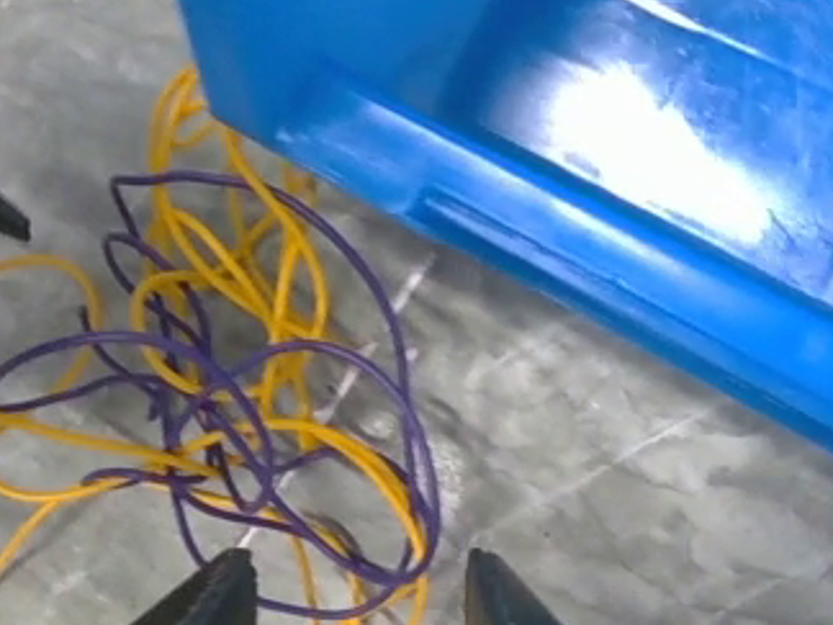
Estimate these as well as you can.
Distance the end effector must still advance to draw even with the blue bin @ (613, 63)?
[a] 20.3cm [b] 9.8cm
[b]

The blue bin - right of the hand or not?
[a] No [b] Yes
[b]

